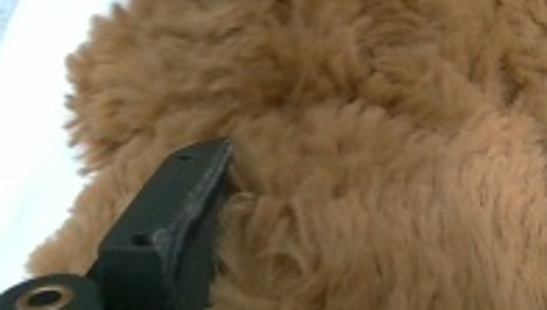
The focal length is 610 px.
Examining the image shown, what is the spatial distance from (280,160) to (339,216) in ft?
0.04

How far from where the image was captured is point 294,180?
0.09 m

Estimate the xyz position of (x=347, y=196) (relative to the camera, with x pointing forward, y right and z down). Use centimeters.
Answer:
(9.1, 1.1, 0.6)

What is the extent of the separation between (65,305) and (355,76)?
5.7cm

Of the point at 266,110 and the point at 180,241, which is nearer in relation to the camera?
the point at 180,241

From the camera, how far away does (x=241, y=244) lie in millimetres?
92

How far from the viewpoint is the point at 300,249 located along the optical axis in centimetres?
8.9

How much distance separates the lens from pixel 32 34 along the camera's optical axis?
26.8 cm

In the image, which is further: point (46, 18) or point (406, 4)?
point (46, 18)

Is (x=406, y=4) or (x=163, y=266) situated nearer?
(x=163, y=266)

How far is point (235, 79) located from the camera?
11.0 centimetres

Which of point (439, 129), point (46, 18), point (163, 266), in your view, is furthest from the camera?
point (46, 18)

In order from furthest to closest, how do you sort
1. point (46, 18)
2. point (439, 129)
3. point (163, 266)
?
point (46, 18) > point (439, 129) > point (163, 266)

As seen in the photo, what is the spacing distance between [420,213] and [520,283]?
0.02 metres

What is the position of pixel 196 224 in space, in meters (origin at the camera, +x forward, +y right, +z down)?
(0.082, -0.010, 0.009)

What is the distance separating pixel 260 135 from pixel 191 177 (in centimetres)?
1.7

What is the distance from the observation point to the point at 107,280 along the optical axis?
72mm

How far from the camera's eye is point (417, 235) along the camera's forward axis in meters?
0.09

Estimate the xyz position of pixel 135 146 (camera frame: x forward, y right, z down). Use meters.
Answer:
(0.114, -0.025, -0.002)

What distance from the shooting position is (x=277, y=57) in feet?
0.35

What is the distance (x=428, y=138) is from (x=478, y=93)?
0.043ft

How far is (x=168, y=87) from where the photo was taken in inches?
4.66

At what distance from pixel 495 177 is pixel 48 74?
212mm
